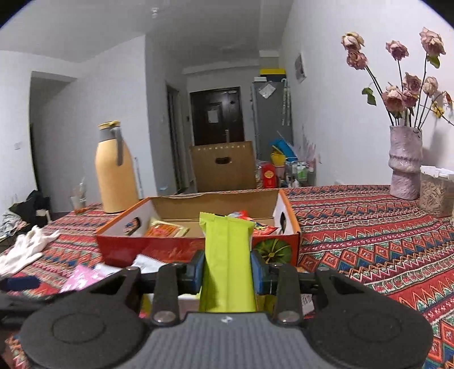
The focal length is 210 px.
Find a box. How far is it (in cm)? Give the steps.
Pixel: (223, 167)
Opposite edges: (193, 170), (255, 164)
Span in pixels = √((255 − 193)² + (170 − 164)²) = 62 px
Real span ≈ 37.4 cm
Depth = focal length × real span / span in pixels = 210 × 37.4 / 62 = 126.7 cm
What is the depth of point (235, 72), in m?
4.17
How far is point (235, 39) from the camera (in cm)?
278.0
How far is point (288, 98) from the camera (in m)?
2.74
